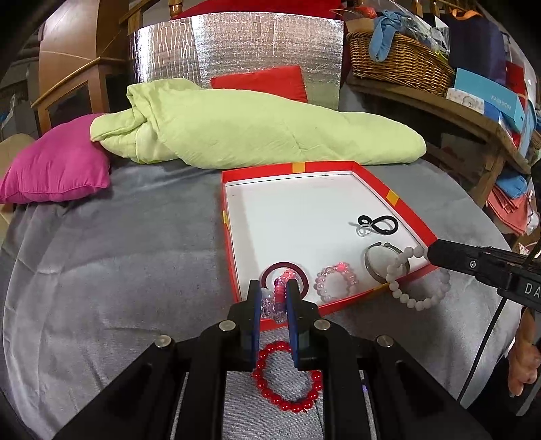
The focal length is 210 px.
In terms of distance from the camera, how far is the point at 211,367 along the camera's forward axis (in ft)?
0.19

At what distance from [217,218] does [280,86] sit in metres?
0.77

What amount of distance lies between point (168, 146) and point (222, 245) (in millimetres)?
236

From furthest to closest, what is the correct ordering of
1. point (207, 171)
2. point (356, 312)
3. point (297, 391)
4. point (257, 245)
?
point (207, 171), point (257, 245), point (356, 312), point (297, 391)

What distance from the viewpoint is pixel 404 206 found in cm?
27.4

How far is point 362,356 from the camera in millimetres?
64

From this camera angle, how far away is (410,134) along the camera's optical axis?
428 millimetres

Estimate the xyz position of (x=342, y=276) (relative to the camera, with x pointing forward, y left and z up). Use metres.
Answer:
(0.215, -0.078, -0.048)

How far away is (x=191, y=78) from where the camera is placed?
696 millimetres

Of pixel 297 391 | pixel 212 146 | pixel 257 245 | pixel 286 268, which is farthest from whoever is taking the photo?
pixel 212 146

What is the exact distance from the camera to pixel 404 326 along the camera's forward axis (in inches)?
6.62

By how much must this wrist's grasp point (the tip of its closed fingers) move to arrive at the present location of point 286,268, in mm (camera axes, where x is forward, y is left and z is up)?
(93, -18, -4)

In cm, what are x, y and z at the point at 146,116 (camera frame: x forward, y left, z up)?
(32.4, 25.7, 24.0)

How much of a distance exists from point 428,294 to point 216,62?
1054 millimetres

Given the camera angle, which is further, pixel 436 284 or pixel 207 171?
pixel 207 171

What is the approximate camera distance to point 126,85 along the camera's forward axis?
60.5 centimetres

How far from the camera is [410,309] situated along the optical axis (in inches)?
7.14

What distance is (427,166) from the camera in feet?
1.57

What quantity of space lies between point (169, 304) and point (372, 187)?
36.8 centimetres

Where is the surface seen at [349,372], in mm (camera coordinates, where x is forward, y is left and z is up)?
(53, -26, -45)

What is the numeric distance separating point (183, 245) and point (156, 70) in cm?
91.4

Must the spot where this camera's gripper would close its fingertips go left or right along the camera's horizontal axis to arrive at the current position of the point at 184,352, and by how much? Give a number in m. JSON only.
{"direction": "left", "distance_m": 0.034}

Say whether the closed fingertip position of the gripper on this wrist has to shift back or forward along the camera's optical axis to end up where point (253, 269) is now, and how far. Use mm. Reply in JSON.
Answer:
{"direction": "forward", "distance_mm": 95}

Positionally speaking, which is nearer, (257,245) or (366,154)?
(257,245)

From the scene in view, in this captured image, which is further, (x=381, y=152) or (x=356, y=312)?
(x=381, y=152)

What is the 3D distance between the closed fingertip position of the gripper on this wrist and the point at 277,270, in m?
0.09

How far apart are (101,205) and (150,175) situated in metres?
0.14
